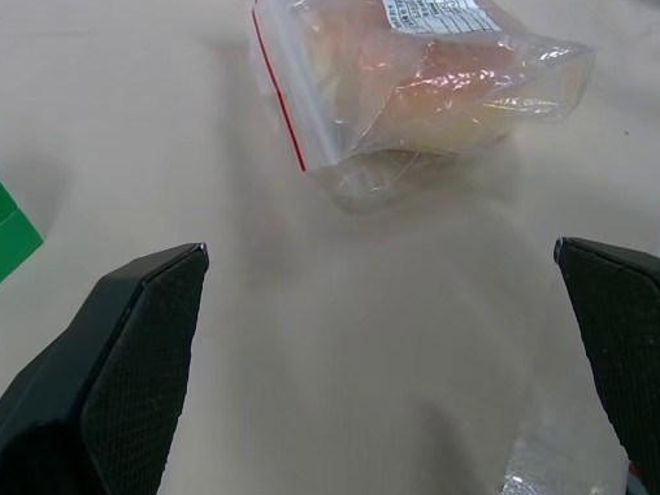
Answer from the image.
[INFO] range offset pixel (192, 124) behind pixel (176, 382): 133 mm
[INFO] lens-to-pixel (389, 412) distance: 138 mm
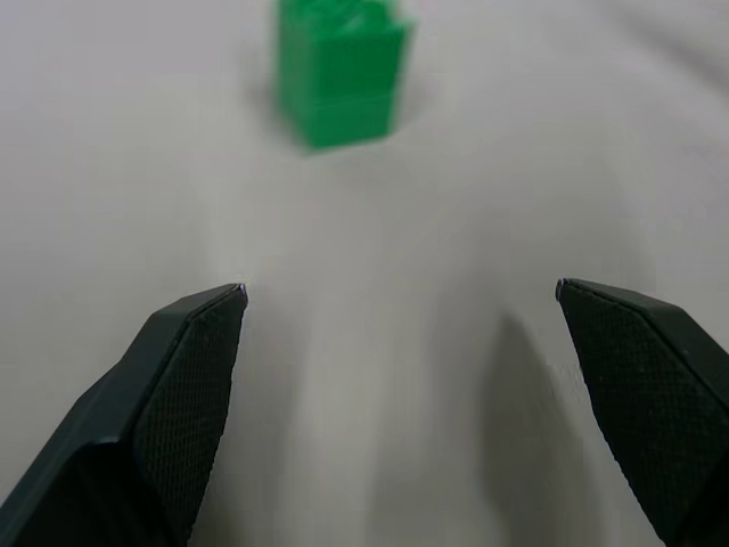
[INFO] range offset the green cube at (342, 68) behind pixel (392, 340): 22 mm
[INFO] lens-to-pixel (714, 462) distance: 57 mm
